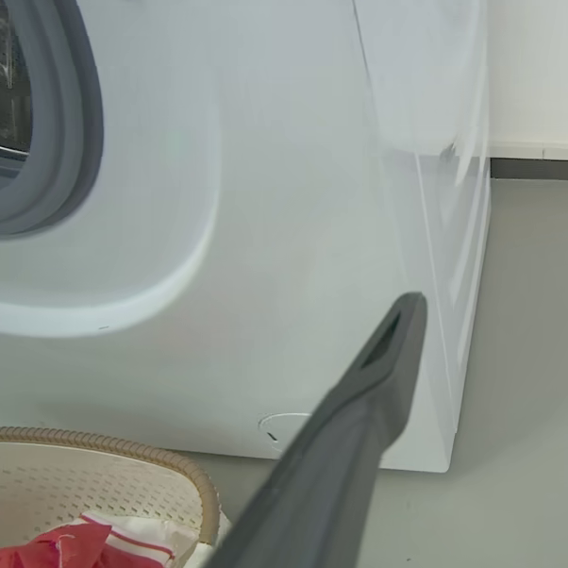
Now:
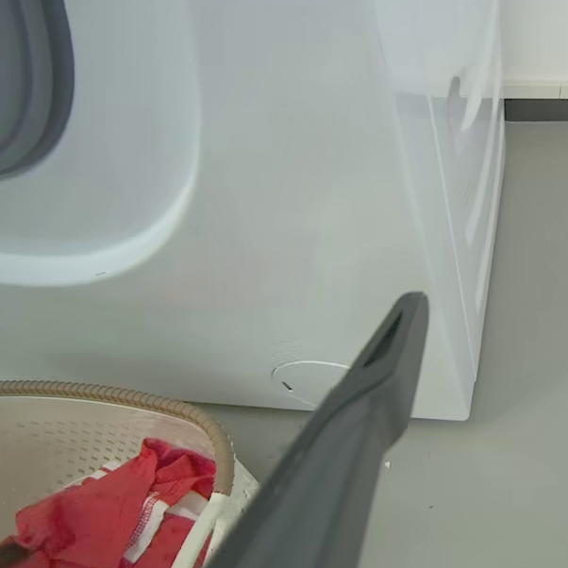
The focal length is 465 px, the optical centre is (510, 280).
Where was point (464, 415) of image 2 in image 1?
[444, 467]
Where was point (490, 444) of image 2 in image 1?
[469, 496]
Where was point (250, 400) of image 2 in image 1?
[234, 449]
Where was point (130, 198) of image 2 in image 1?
[140, 260]
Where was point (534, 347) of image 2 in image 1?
[515, 399]
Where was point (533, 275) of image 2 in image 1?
[515, 327]
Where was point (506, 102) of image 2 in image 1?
[492, 160]
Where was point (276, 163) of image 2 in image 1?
[284, 239]
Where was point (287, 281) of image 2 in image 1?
[283, 339]
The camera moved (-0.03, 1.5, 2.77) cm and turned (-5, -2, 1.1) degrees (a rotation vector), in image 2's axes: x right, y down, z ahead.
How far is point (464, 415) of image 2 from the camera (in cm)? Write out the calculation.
In image 1: (444, 467)
Lens distortion: small
With the camera's turn undone = (444, 467) rotated by (5, 2, -1.1) degrees = (465, 422)
Disparity in y = 422 − 415 = 7 px, too small to triangulate
Depth by eye ≈ 45.8 cm
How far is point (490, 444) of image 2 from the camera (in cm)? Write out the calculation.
In image 1: (469, 496)
Lens distortion: small
With the camera's turn undone = (469, 496) rotated by (5, 2, -1.1) degrees = (490, 449)
Disparity in y = 449 − 444 = 5 px, too small to triangulate
Depth by eye ≈ 47.6 cm
